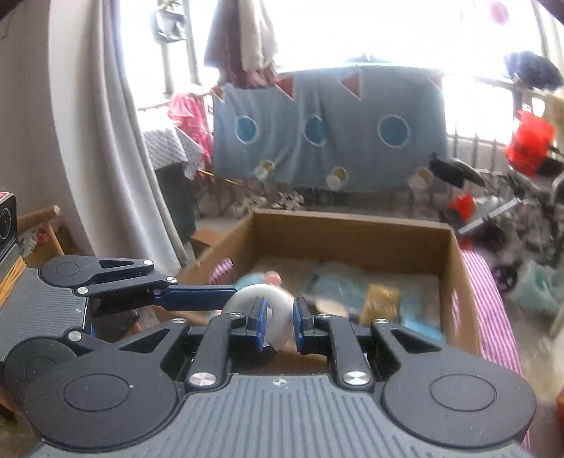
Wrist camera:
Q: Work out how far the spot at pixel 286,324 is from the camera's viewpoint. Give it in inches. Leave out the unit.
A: 5.4
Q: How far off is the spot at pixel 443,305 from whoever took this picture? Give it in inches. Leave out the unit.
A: 13.3
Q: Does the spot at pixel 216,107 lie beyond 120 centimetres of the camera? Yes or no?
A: yes
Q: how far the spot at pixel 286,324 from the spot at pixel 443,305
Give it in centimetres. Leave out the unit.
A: 32.2
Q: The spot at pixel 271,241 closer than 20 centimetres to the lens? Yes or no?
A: no
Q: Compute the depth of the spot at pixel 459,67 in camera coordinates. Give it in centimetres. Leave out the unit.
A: 106.6
